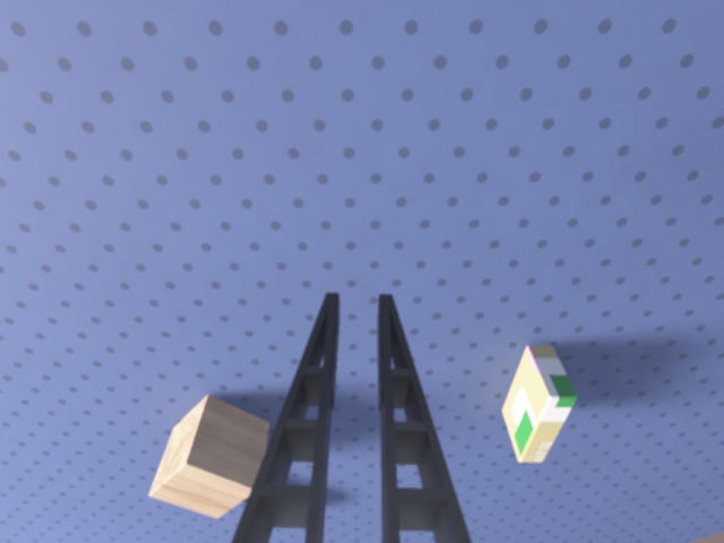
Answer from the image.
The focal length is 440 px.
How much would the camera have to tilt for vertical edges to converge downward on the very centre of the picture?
37°
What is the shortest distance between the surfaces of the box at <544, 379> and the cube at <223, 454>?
140 mm
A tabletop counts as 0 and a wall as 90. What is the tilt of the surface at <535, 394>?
90°
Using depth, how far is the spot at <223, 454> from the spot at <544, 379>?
169 mm
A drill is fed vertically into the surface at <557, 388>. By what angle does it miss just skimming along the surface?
0°
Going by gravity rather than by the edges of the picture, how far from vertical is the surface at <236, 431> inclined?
0°
